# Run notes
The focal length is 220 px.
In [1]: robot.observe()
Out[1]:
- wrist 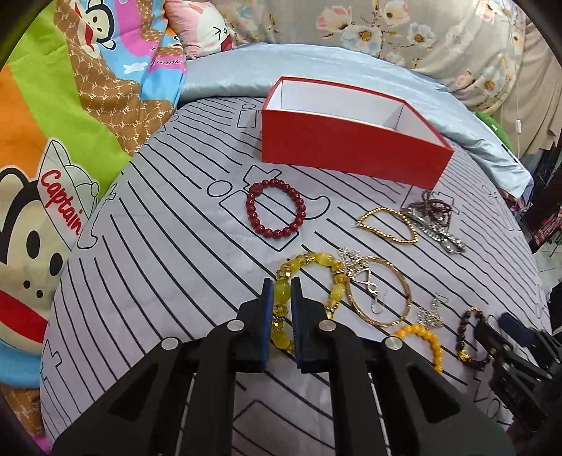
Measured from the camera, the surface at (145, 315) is 13 cm away.
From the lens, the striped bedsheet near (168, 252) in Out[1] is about 16 cm away.
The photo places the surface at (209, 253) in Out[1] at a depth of 17 cm.
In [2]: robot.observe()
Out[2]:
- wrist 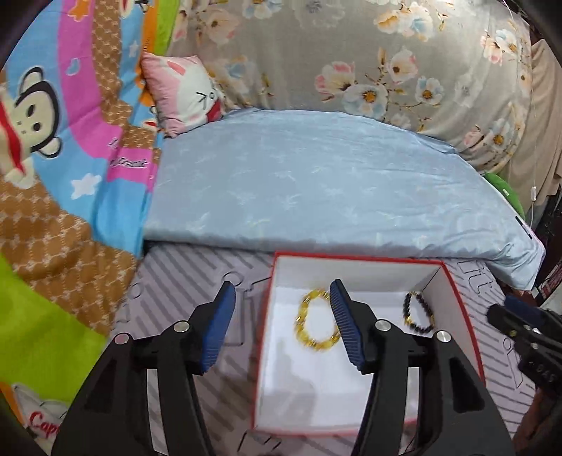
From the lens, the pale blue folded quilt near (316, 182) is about 42 cm away.
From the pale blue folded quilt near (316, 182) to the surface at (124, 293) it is 39 cm.
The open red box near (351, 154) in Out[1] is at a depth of 22 cm.
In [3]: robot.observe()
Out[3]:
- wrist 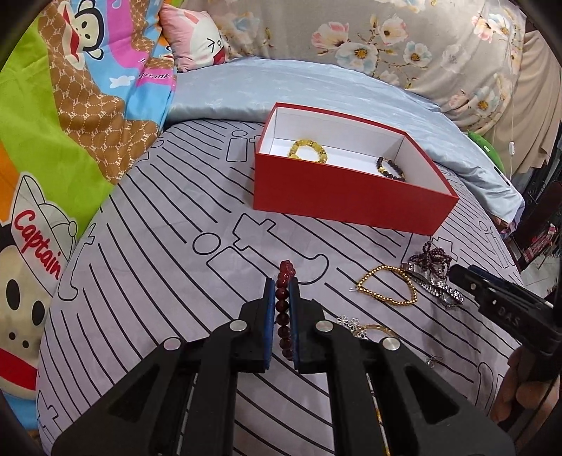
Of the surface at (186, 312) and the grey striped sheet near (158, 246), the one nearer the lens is the surface at (186, 312).
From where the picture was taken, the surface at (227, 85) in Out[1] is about 36 cm away.
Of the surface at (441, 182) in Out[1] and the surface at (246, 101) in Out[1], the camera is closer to the surface at (441, 182) in Out[1].
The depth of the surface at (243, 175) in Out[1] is 23 cm.
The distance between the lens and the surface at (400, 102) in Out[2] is 79 cm.
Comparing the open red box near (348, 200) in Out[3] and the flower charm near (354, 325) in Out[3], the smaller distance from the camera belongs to the flower charm.
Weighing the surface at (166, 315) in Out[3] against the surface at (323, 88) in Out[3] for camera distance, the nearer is the surface at (166, 315) in Out[3].
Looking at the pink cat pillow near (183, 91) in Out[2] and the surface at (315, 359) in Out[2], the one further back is the pink cat pillow near (183, 91) in Out[2].
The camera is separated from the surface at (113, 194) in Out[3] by 21 cm.
